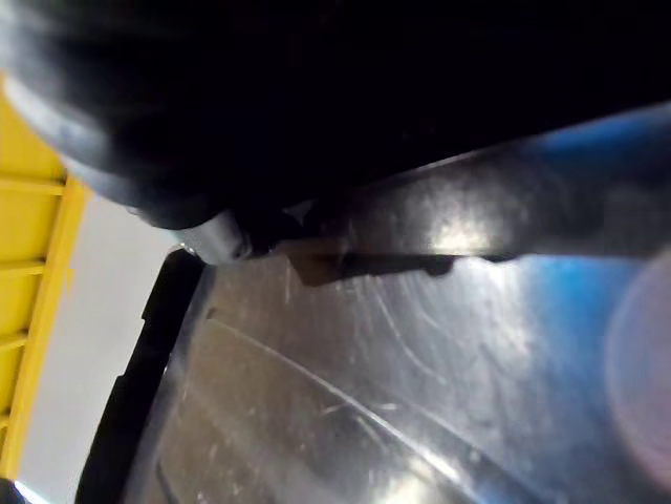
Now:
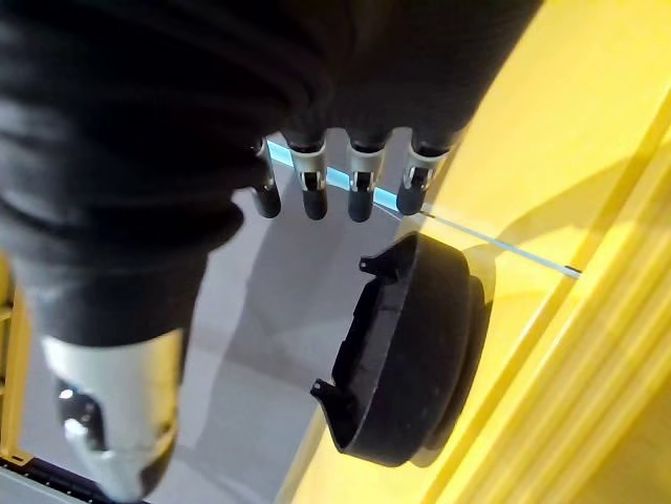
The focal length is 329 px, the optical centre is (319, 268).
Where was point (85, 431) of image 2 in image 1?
moved
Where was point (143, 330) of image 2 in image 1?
on the gripper
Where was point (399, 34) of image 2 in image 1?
moved
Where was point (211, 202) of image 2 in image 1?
on the gripper
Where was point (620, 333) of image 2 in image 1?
out of view
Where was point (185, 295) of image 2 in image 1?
on the gripper
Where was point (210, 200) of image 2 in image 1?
on the gripper
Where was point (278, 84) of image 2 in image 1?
on the gripper
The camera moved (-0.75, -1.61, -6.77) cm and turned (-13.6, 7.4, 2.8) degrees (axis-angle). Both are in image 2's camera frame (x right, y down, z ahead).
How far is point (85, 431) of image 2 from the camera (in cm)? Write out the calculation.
Same point in image 1: it moved, so can't triangulate
Depth ≈ 8.3 cm
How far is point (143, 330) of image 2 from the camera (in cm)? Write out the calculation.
Same point in image 1: it moves with the camera, so can't triangulate
Depth ≈ 6.9 cm
